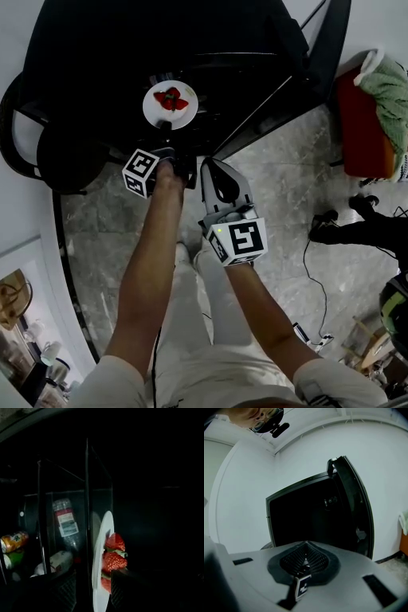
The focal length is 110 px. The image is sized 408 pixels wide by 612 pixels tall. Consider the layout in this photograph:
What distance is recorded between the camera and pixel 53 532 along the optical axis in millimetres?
376

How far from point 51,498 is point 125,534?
280 millimetres

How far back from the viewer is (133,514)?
0.328 metres

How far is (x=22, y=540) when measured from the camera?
0.382 meters

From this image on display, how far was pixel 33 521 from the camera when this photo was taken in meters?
0.421

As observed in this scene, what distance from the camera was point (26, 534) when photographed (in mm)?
415

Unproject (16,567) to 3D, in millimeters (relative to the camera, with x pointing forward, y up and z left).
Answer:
(330, -212, 315)

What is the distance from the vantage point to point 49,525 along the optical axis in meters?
0.376

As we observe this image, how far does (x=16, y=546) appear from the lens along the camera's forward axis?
34.9 centimetres

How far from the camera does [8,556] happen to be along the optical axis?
0.318m

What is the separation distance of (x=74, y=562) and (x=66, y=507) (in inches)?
7.59

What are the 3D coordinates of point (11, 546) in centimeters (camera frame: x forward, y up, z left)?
(33.0, -13.1, 32.3)

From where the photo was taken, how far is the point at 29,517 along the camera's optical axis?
1.408 ft

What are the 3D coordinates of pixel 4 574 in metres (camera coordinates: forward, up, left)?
(0.178, -0.139, 0.211)
